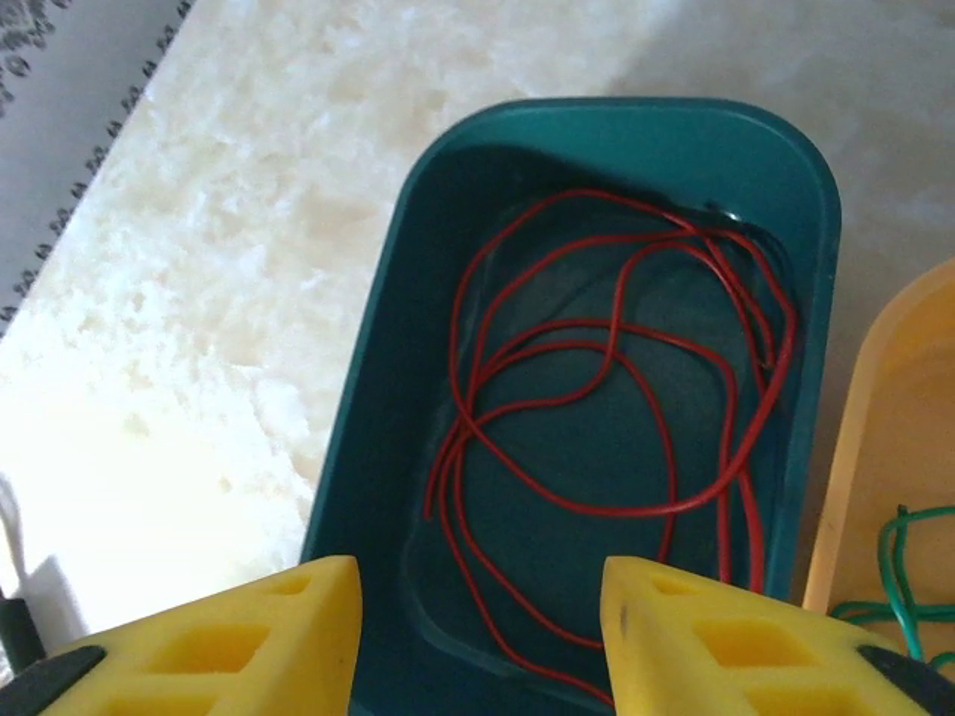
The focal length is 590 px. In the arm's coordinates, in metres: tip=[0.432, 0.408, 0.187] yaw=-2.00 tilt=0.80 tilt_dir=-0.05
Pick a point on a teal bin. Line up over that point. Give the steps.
Teal bin: at (373, 448)
Going straight down, the gripper lands at: (622, 553)
Offset right in the picture ≈ -0.097 m
Offset up in the picture ≈ 0.044 m
Picture right, in the arm's axes = (cos(yaw), sin(yaw)) = (cos(-2.00), sin(-2.00)) = (-0.416, -0.909)
Picture up, in the arm's axes = (-sin(yaw), cos(yaw)) = (0.909, -0.416)
Move = offset right · picture right + offset up · picture up = -0.097 · (-0.416, -0.909) + 0.044 · (0.909, -0.416) = (0.080, 0.070) m
New position = tip + move = (0.432, 0.408) + (0.080, 0.070) = (0.512, 0.478) m
Length of the move = √(0.080² + 0.070²) = 0.106 m
Lined up before moving (within 0.02 m)? 0.106 ≥ 0.02, so no
